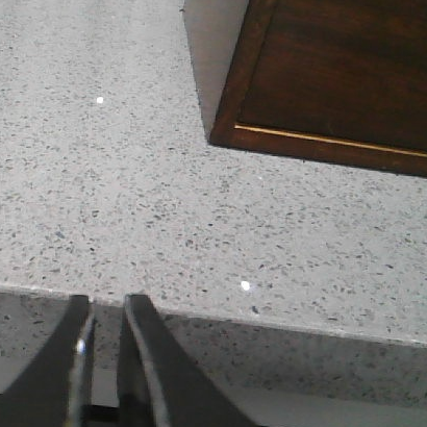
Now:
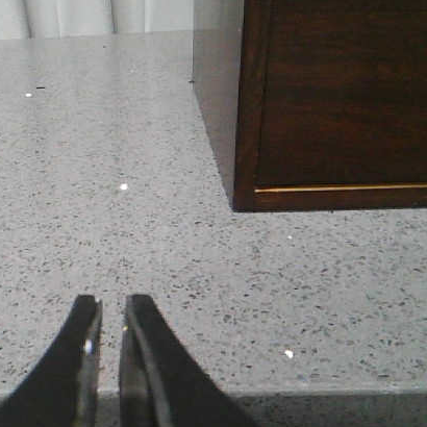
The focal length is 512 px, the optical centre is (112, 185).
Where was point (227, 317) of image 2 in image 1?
[189, 242]
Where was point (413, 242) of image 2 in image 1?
[377, 202]
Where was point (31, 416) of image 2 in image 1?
on the gripper
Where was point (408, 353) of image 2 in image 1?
[358, 302]
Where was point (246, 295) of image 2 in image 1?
[210, 224]
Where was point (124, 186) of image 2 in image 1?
[100, 100]
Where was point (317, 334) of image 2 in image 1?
[274, 271]
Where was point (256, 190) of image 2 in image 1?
[236, 126]
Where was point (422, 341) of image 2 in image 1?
[372, 293]
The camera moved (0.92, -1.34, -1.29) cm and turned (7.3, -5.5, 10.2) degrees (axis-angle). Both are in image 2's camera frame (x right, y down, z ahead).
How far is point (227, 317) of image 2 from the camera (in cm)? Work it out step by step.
Same point in image 1: (189, 242)
Lens distortion: small
Corrected for the turn = (189, 242) rotated by (-7.3, 5.5, -10.2) degrees = (257, 291)
Shift in x = 257 - 227 = 30 px
Pixels from centre = 257 - 112 = 145 px
Depth = (focal length × move right - pixels from centre × move ahead) / shift = (512 × 0.92 - 145 × (-1.29)) / 30 = (471.04 - (-187.05)) / 30 = 658.09 / 30 = 21.9 cm
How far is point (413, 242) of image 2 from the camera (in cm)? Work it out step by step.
Same point in image 1: (377, 202)
Lens distortion: small
Corrected for the turn = (377, 202) rotated by (-7.3, 5.5, -10.2) degrees = (449, 215)
Shift in x = 449 - 413 = 36 px
Pixels from centre = 449 - 112 = 337 px
Depth = (focal length × move right - pixels from centre × move ahead) / shift = (512 × 0.92 - 337 × (-1.29)) / 36 = (471.04 - (-434.73)) / 36 = 905.77 / 36 = 25.2 cm
